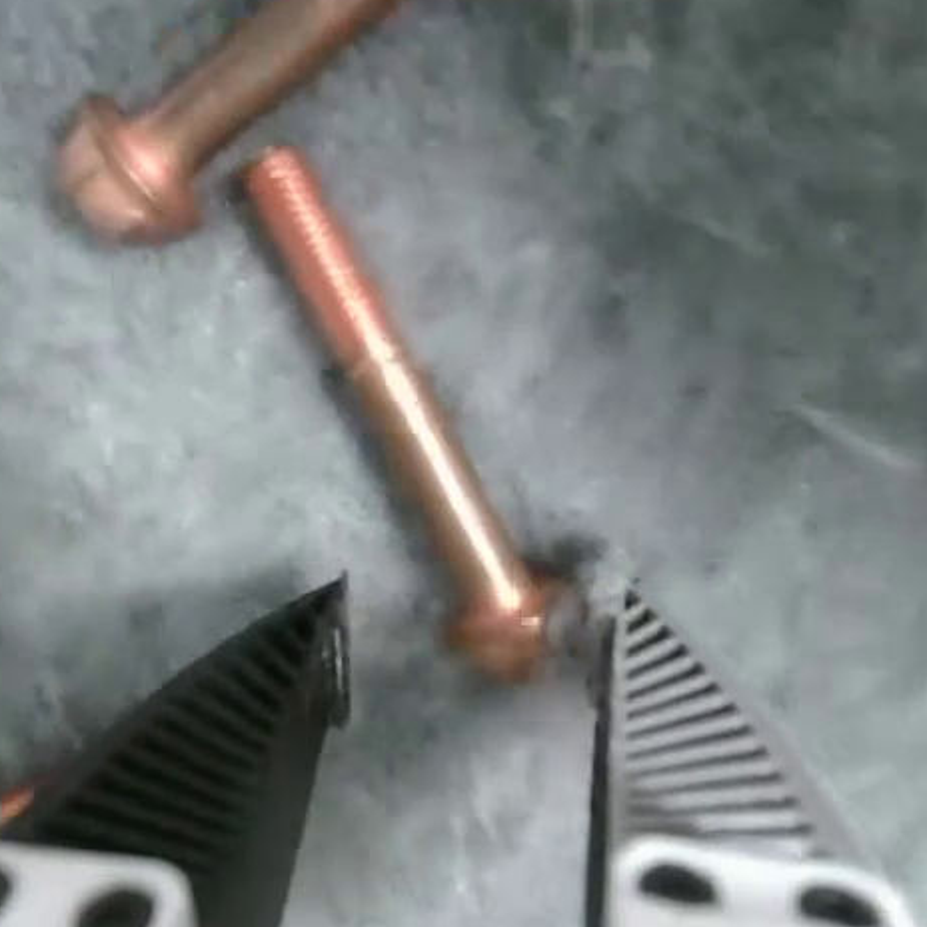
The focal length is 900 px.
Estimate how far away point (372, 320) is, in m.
0.118
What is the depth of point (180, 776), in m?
0.092
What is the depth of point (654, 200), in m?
0.111
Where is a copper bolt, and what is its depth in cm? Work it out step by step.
Location: (498, 626)
Edge pixels: (246, 179), (536, 665)
Apparent size = √((536 − 246)² + (665 − 179)²) = 566 px
Physical size ≈ 7.7 cm
Depth = focal length × physical size ÷ apparent size = 900 × 7.7 ÷ 566 = 12.2 cm
